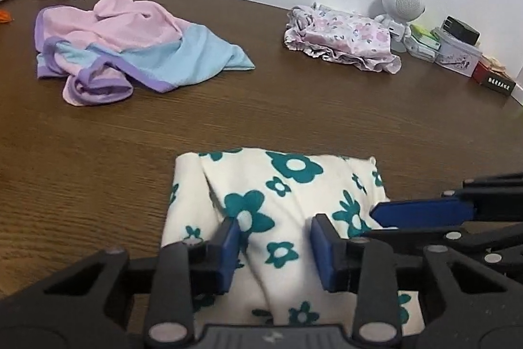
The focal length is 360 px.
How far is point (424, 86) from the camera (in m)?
0.52
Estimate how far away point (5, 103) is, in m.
0.23
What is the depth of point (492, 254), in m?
0.11
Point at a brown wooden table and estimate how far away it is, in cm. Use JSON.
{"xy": [35, 171], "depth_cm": 19.7}
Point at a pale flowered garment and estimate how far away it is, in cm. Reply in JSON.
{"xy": [339, 38], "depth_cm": 45.9}
